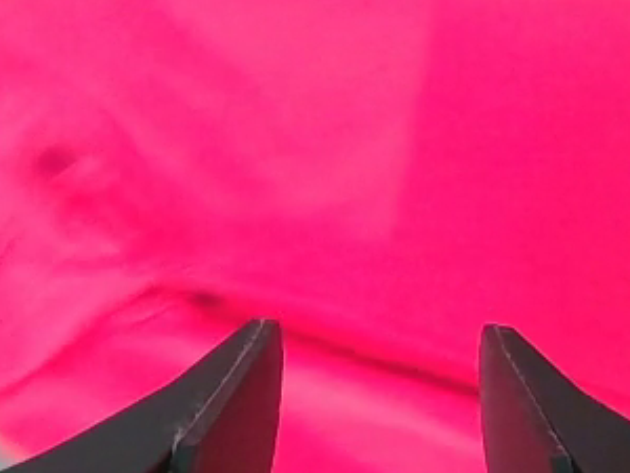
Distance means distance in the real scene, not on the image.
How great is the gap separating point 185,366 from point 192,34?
4.59 inches

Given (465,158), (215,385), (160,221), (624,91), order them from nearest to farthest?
(215,385), (624,91), (465,158), (160,221)

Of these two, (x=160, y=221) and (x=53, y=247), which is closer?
(x=160, y=221)

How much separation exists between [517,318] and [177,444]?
0.145 metres

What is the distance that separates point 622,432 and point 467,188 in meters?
0.139

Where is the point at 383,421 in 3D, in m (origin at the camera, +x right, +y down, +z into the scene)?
(0.021, 0.056, 0.247)

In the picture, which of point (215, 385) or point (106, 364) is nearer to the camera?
point (215, 385)

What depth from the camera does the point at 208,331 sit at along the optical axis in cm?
29.0

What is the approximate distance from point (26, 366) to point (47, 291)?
0.034 m

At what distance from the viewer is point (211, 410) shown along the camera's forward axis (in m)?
0.099

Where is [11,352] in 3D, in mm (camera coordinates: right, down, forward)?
(-122, 47, 344)

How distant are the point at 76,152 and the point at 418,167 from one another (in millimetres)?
149

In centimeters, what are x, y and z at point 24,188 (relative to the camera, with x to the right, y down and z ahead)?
(-11.5, -1.9, 33.9)

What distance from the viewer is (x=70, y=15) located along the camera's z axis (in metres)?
0.328

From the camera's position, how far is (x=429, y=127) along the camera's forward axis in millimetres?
231

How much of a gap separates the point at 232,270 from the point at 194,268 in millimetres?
18

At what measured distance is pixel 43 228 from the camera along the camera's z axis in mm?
333

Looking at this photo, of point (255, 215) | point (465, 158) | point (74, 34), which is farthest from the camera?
point (74, 34)

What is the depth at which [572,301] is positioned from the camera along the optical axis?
206 millimetres

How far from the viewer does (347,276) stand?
0.822 ft

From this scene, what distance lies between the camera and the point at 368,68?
0.245 metres

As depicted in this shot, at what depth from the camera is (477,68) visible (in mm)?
221

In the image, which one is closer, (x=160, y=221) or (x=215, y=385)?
(x=215, y=385)
